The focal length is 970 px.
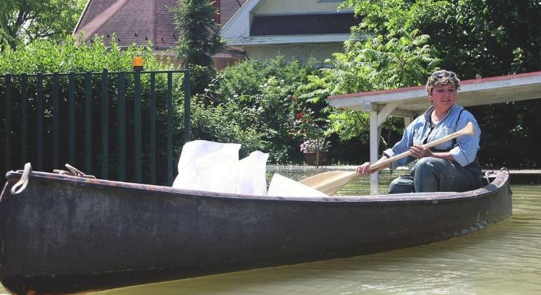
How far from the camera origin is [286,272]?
7124mm

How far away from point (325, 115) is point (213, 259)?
63.2 ft

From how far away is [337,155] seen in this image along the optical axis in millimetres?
25219

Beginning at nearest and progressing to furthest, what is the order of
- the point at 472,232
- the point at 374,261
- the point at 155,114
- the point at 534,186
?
the point at 374,261 < the point at 472,232 < the point at 155,114 < the point at 534,186

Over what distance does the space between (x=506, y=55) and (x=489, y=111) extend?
1.55 metres

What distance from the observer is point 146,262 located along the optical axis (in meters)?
6.19

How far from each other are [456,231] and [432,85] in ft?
4.54

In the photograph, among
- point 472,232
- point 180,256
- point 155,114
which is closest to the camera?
point 180,256

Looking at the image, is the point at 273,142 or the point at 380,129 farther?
the point at 273,142

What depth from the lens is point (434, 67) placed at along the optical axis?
71.4 feet

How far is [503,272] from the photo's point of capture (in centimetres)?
711

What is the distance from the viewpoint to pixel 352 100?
17.1 m

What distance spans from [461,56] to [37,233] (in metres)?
18.2

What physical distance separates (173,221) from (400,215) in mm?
2349

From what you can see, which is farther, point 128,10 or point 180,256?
point 128,10

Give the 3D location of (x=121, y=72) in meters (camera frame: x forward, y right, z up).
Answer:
(12.09, -1.85, 0.93)

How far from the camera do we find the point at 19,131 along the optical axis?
13.4 m

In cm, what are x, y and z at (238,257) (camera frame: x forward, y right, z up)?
(666, -22, -76)

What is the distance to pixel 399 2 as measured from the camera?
24067 mm

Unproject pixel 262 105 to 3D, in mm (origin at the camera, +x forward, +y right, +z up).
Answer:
(26037, -204, 1117)

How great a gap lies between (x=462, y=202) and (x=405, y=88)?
7796mm

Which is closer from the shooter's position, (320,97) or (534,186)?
(534,186)

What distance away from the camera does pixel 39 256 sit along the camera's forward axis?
5.75m
